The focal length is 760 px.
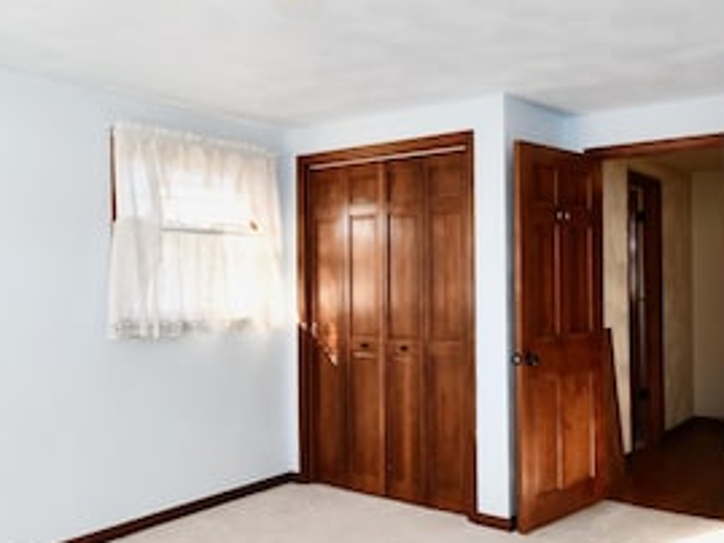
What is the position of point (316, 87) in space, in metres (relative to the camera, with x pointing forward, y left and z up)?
(4.01, 0.21, 0.95)

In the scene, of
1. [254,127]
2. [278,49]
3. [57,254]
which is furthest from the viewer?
[254,127]

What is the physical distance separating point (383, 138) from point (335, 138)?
1.31 ft

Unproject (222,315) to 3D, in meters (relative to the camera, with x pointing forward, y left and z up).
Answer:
(4.63, 0.80, -0.27)

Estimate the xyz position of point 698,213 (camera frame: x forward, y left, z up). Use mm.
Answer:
(6822, -3179, 546)

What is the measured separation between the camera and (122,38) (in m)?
3.31

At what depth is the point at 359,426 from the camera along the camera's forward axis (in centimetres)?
484

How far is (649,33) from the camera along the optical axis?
301 cm

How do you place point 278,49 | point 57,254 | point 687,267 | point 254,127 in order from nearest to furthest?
point 278,49 → point 57,254 → point 254,127 → point 687,267

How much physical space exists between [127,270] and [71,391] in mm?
673

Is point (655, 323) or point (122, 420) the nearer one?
point (122, 420)

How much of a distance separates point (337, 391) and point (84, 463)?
155 cm

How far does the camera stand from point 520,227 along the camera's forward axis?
13.1 feet

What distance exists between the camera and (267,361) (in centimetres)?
505

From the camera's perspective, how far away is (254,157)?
487 cm

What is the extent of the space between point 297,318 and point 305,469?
1001 mm

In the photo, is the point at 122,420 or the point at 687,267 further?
the point at 687,267

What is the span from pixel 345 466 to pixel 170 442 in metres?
1.11

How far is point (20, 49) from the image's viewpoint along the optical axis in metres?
3.53

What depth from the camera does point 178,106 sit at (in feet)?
14.9

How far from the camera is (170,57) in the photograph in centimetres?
356

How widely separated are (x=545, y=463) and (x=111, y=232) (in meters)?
2.64

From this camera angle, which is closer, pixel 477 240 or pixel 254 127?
pixel 477 240
